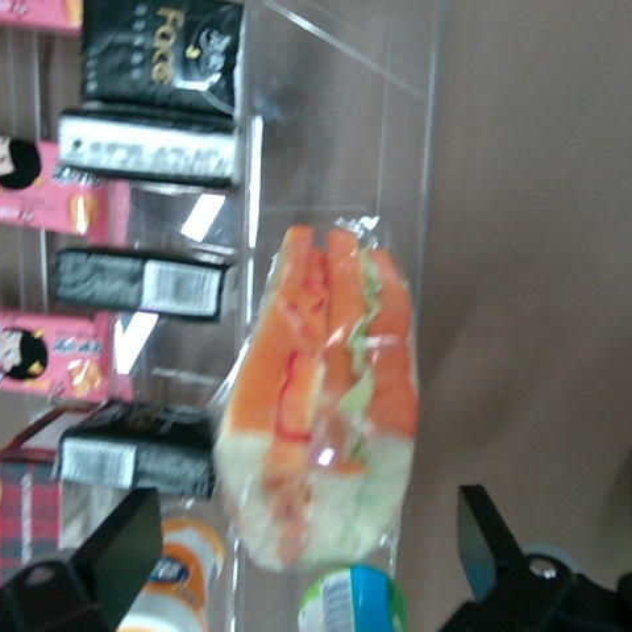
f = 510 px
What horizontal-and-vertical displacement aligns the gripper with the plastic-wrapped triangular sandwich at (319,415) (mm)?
4 millimeters right; 33 millimeters up
